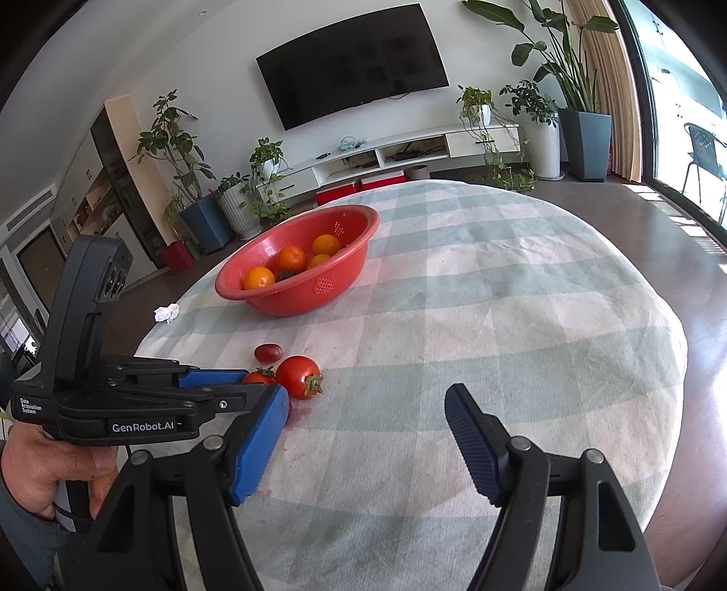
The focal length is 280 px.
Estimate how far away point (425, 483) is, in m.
0.13
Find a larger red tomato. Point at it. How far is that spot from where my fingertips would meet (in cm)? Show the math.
Where the fingertips would meet: at (366, 392), depth ≈ 12.9 cm
Larger red tomato: at (299, 374), depth ≈ 18.7 cm
Ahead = object depth - fingertip depth = 18.7 - 12.9 = 5.8 cm
Right of the fingertips ≈ -4.6 cm
Down from the fingertips ≈ 0.4 cm
Straight-line distance = √(ahead² + right² + down²) = √(5.8² + (-4.6)² + 0.4²) = 7.4 cm
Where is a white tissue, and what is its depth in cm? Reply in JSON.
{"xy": [162, 313], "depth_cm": 37.8}
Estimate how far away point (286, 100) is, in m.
1.69
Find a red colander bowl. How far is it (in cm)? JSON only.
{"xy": [299, 294], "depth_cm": 24.3}
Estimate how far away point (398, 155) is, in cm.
188.6
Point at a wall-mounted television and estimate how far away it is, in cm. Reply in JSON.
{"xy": [321, 89], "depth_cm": 161.7}
